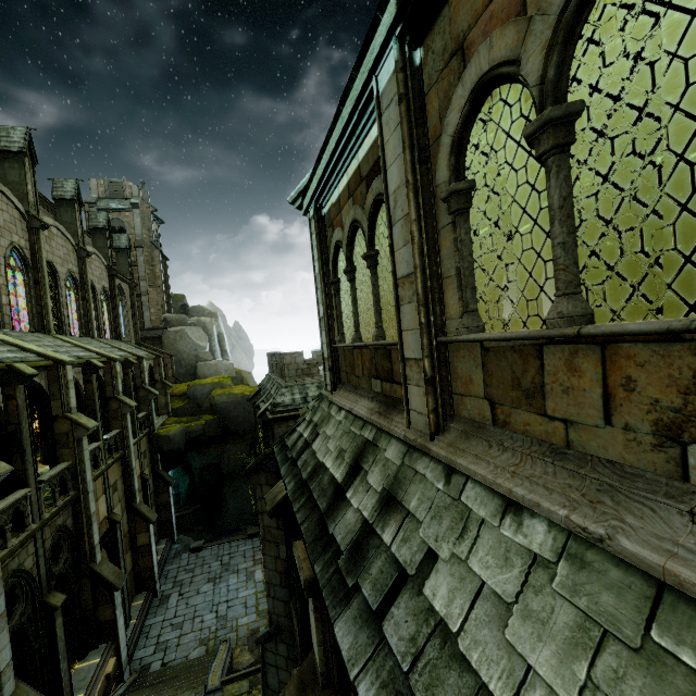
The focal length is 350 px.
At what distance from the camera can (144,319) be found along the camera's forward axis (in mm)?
38844

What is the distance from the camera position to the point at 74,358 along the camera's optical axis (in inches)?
633

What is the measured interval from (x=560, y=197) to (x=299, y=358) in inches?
834

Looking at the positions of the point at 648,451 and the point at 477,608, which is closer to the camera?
the point at 648,451

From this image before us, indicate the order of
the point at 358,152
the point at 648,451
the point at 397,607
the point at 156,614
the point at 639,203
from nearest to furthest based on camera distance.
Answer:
the point at 648,451
the point at 397,607
the point at 358,152
the point at 639,203
the point at 156,614

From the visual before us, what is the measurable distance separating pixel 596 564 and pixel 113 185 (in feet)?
166

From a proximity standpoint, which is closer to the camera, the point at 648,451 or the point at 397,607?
the point at 648,451

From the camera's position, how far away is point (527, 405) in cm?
242

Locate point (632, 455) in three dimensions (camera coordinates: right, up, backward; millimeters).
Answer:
(1465, -552, -1793)

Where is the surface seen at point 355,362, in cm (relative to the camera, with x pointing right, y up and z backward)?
(12, -25, -599)

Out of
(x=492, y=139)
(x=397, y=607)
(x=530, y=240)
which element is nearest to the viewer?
(x=397, y=607)

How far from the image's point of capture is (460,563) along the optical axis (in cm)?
238

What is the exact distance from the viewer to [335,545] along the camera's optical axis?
3740mm

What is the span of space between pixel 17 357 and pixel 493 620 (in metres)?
16.4

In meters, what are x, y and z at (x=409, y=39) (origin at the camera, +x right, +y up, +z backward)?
(0.57, 2.85, -3.21)

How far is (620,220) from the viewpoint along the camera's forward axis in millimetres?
8656

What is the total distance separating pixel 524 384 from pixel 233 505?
33.2m

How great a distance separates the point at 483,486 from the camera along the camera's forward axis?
2525 millimetres

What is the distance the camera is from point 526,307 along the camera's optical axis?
836cm

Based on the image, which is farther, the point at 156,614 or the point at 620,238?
the point at 156,614

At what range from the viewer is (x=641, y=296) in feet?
33.3

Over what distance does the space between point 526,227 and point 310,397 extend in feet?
52.6

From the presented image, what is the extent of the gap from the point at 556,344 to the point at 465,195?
4.84 ft
